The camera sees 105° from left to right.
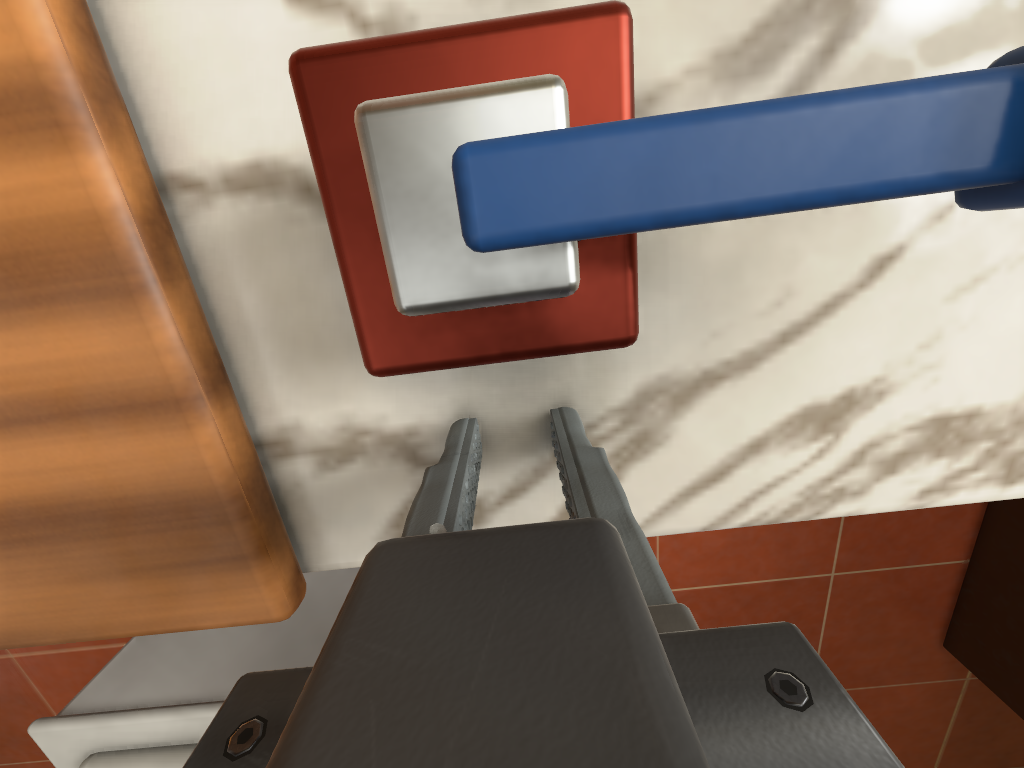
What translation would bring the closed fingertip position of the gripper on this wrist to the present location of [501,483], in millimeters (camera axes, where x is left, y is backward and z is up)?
(6, -8, -25)

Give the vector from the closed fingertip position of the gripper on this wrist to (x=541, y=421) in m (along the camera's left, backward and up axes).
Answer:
(-0.011, 0.001, 0.004)

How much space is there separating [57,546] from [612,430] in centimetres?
23.2

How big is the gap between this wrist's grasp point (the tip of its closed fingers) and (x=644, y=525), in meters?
0.08

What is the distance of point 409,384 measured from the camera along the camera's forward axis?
16.0 cm

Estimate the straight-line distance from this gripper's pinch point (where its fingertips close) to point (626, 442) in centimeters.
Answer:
4.8

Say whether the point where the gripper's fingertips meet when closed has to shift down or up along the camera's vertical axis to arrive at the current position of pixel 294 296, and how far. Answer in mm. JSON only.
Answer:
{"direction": "up", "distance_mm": 53}

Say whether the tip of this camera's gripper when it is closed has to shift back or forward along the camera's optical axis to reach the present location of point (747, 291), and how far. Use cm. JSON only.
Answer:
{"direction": "back", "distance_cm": 1.8}

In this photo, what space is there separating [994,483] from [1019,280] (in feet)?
0.30

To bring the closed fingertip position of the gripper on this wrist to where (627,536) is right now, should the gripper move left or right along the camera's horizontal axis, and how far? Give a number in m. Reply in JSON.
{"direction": "right", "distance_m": 0.024}

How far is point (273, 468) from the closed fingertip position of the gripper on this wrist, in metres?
0.11

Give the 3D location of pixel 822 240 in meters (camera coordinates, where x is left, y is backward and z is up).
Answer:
(-0.114, -0.143, 0.053)

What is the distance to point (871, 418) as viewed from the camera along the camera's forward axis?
16.6cm

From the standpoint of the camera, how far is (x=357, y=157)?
0.08 meters

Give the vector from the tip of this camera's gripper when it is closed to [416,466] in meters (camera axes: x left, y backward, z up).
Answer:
(0.044, -0.005, -0.016)

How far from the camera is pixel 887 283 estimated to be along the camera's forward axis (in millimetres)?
148

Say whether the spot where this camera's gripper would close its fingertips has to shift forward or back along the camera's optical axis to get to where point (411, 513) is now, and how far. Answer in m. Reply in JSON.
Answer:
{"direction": "back", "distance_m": 0.061}

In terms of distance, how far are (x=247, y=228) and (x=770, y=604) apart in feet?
5.98

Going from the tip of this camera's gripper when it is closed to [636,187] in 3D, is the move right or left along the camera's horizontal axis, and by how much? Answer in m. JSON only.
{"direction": "right", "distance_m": 0.017}

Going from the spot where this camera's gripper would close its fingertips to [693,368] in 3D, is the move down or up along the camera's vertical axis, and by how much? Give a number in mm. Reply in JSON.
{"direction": "up", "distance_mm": 26}
